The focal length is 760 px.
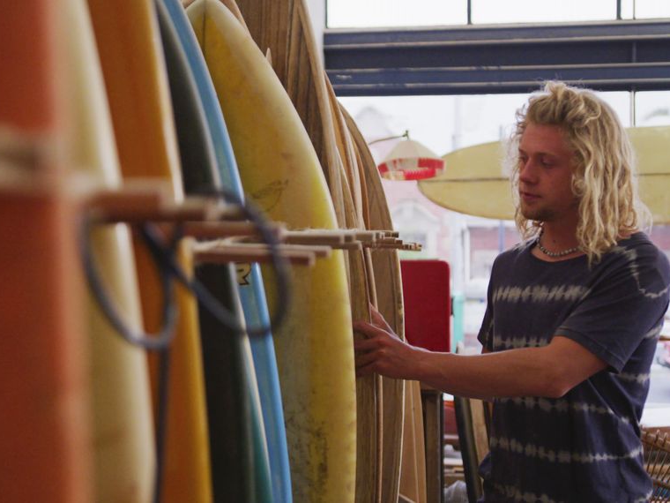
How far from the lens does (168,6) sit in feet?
2.20

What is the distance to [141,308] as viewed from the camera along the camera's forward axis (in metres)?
0.45

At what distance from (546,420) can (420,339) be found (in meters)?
1.05

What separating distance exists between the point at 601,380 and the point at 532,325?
18 centimetres

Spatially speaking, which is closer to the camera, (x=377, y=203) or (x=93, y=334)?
(x=93, y=334)

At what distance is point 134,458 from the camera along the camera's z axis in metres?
0.34

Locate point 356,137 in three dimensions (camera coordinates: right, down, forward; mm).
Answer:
(53, -285, 1895)

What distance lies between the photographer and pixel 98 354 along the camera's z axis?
0.35 m

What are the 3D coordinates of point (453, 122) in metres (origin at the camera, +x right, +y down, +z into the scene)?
(0.82, -0.90, 5.34)

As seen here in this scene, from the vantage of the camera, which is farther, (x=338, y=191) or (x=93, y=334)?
(x=338, y=191)

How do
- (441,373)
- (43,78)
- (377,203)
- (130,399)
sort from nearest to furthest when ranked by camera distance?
(43,78) < (130,399) < (441,373) < (377,203)

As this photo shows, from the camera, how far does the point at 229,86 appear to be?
2.85ft

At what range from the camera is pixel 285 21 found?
118cm

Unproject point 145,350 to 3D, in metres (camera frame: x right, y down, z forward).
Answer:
(-0.11, 0.06, 0.43)

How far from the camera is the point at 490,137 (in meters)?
5.21

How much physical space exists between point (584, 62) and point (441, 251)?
1.57 meters

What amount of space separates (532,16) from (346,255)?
14.8 feet

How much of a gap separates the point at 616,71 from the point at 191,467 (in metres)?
5.14

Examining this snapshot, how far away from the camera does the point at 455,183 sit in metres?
4.99

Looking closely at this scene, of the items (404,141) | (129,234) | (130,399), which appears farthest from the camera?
(404,141)

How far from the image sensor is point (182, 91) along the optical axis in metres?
0.62

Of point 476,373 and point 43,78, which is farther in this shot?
point 476,373

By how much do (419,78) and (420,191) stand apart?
2.52 ft
